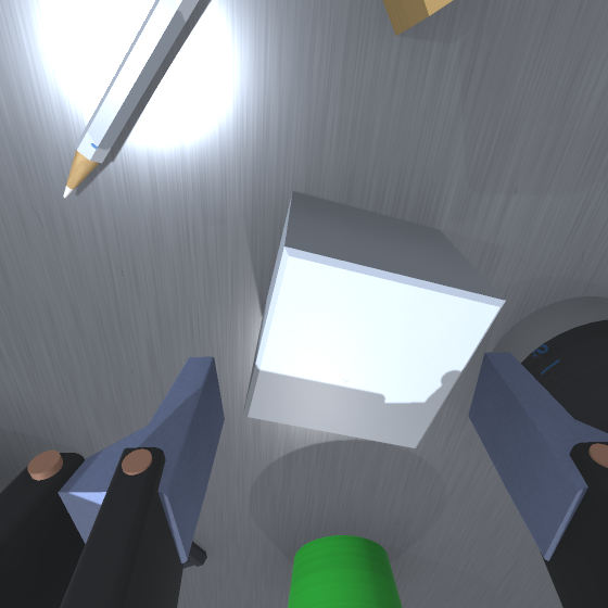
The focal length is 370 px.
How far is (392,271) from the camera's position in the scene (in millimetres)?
77

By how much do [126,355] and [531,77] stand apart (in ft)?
0.527

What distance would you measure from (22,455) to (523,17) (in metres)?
0.252

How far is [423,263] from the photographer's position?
0.087 metres

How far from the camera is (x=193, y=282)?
0.131 m

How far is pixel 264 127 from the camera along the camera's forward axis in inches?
4.17

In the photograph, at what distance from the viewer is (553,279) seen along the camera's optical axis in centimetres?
12.9

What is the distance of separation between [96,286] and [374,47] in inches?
4.52

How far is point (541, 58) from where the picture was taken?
9.7cm

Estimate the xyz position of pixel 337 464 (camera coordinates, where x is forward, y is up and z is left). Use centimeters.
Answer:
(17.9, -7.7, -1.6)

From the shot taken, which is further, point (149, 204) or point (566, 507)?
point (149, 204)

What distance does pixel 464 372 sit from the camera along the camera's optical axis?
0.150 meters

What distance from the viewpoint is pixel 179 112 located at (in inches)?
4.10

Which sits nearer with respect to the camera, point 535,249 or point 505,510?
point 535,249

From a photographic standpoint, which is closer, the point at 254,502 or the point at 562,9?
the point at 562,9

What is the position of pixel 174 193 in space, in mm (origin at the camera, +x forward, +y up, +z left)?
(115, 34, 40)

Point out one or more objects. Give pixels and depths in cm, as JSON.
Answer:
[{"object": "pencil", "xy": [128, 85], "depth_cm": 9.5}, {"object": "cube", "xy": [365, 324], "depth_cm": 8.1}]

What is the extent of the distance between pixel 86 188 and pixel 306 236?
7.8cm
